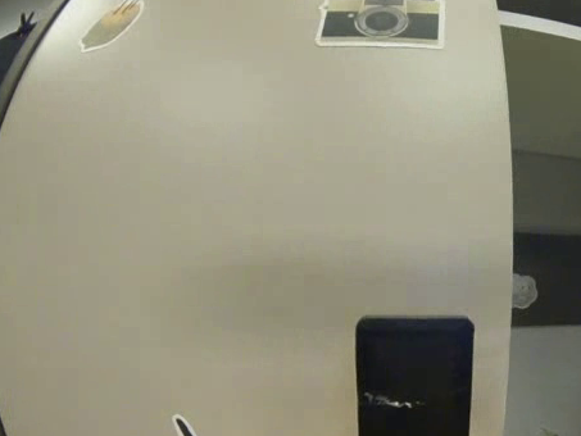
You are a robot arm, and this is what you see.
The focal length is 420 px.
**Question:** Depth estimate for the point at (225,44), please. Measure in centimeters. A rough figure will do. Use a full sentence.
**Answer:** The range from the camera to the point at (225,44) is 17 cm.

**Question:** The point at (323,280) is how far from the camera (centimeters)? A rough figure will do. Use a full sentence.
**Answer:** The distance from the camera to the point at (323,280) is 14 cm.

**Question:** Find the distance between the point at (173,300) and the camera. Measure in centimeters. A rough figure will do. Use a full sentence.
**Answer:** The point at (173,300) appears at a camera distance of 15 cm.

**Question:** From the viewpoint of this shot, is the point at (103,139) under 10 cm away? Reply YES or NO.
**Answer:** NO

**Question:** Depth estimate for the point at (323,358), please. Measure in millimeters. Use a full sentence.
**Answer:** The z-distance from the camera to the point at (323,358) is 134 mm.

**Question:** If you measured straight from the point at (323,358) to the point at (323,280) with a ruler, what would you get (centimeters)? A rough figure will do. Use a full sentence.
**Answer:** The direct distance between the point at (323,358) and the point at (323,280) works out to 3 cm.

